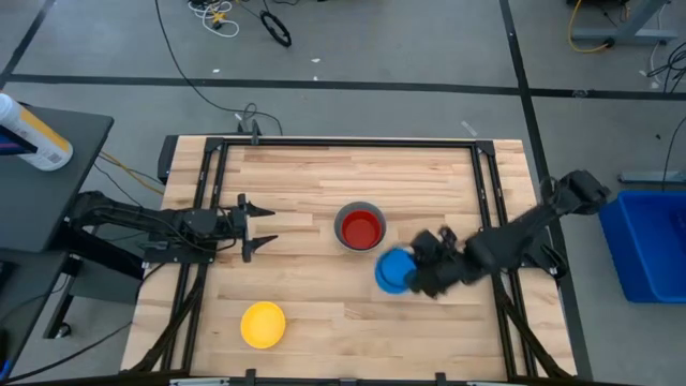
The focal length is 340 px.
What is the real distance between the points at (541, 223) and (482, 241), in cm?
11.2
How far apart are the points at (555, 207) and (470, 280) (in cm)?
21.3
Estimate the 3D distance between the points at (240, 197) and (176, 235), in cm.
18.1
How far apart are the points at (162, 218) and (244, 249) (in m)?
0.217
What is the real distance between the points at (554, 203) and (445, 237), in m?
0.254
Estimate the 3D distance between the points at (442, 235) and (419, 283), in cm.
13.0
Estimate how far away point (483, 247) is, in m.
0.664
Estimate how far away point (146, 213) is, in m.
0.846
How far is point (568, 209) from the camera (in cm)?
63.7
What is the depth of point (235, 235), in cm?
87.2
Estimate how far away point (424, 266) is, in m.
0.814
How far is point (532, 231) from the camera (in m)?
0.650
